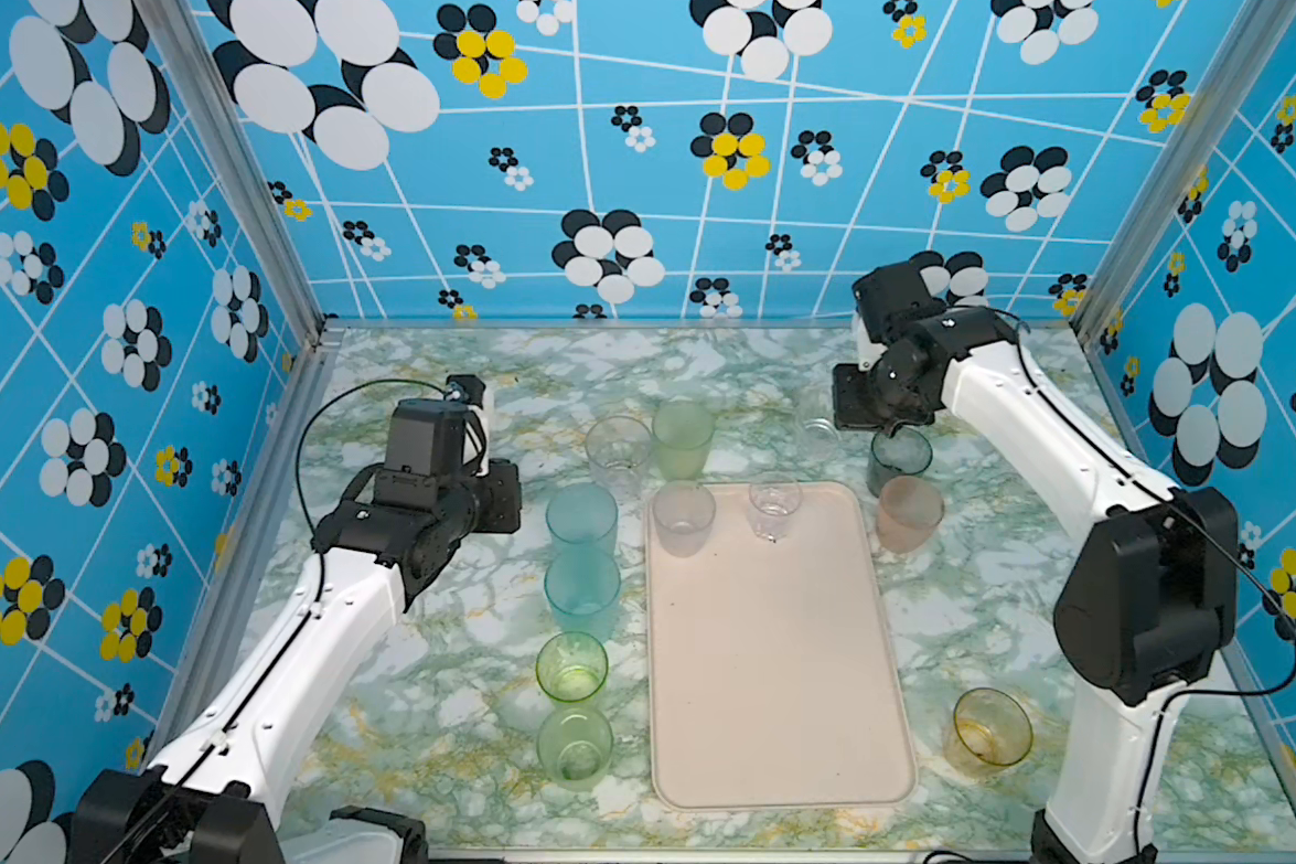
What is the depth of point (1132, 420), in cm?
116.6
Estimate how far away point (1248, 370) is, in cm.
93.8
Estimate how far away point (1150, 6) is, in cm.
89.3
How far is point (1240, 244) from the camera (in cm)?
95.4
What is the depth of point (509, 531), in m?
0.76
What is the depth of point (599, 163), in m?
1.07
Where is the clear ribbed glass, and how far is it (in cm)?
(771, 499), 99.5 cm
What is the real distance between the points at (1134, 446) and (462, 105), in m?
1.02
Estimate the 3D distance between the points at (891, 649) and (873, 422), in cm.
26.7
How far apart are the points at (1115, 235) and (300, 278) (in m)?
1.17
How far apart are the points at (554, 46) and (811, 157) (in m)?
0.35
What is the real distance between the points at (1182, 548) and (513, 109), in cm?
83.4
